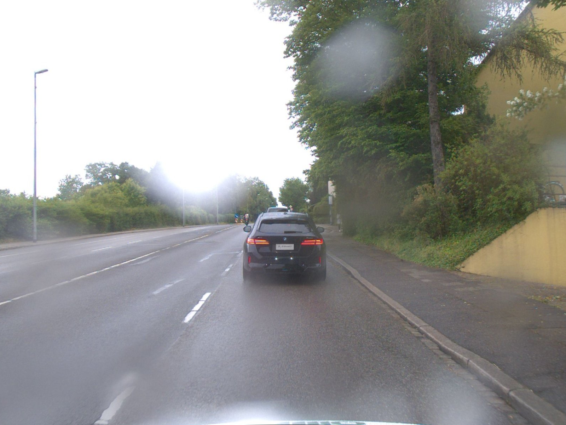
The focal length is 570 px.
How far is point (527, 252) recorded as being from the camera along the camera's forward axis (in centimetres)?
1511

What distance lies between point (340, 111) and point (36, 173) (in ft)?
76.2

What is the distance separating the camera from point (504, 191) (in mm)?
16110

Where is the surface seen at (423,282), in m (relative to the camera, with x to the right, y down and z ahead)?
(2.88, 1.36, 11.69)

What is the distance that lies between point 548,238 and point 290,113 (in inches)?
795

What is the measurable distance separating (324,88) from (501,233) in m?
9.29

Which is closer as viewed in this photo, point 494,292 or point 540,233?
point 494,292

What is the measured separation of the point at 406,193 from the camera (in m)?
19.6

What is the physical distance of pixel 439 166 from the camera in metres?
17.9

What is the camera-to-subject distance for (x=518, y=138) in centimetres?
1515

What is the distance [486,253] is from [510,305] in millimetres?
6363

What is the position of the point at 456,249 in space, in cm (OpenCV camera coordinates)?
(454, 92, 1492)

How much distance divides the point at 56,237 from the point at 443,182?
3250 cm

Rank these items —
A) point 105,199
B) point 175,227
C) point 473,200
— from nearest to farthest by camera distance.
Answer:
point 473,200, point 105,199, point 175,227

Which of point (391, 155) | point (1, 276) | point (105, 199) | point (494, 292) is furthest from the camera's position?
point (105, 199)

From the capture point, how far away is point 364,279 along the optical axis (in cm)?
1188

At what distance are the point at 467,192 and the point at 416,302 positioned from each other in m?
8.10

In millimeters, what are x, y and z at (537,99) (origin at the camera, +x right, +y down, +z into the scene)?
(3608, -1524, 8039)

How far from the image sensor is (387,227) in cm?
2008

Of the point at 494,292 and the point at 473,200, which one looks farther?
the point at 473,200

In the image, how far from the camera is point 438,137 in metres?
18.0

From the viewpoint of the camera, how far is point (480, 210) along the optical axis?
15665mm
